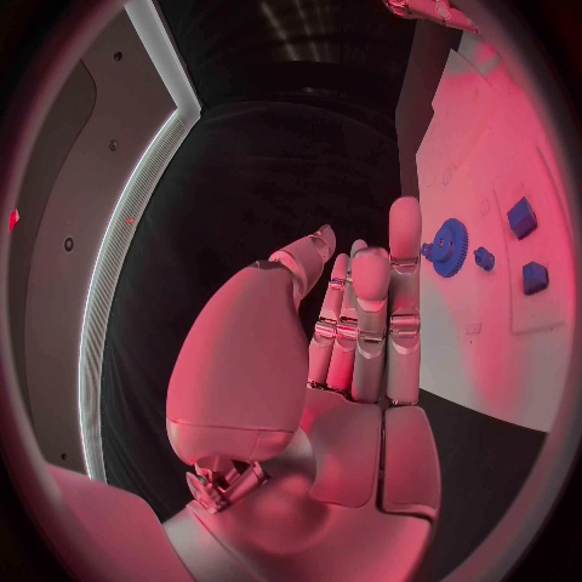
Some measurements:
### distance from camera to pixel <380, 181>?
65.2 centimetres

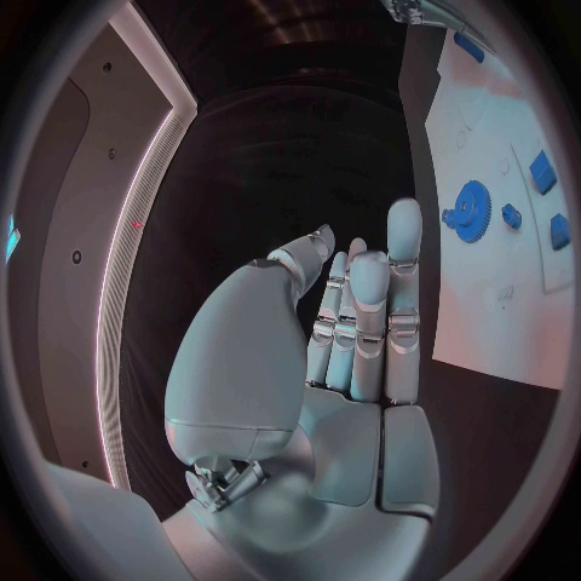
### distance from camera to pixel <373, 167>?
59.1 centimetres

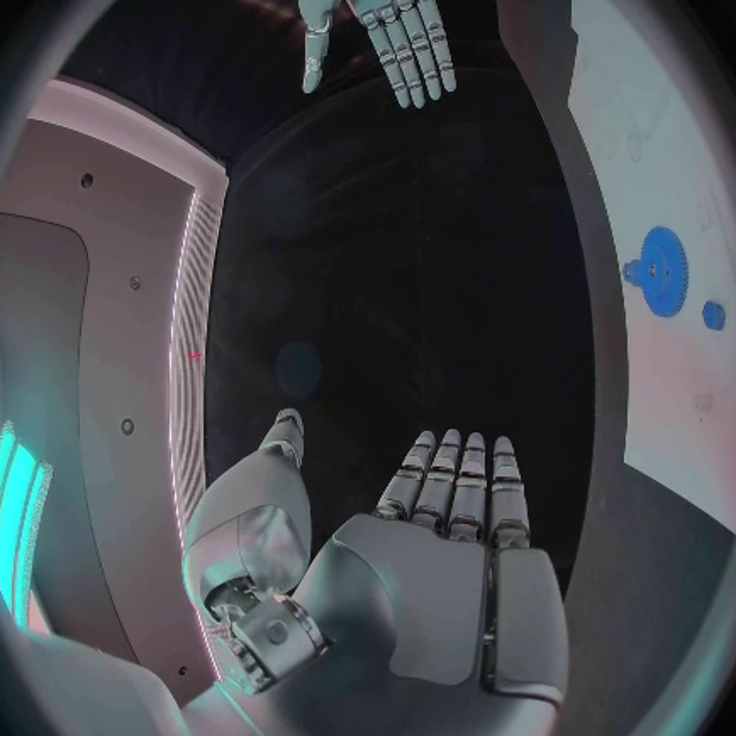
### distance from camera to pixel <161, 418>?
95.9 centimetres

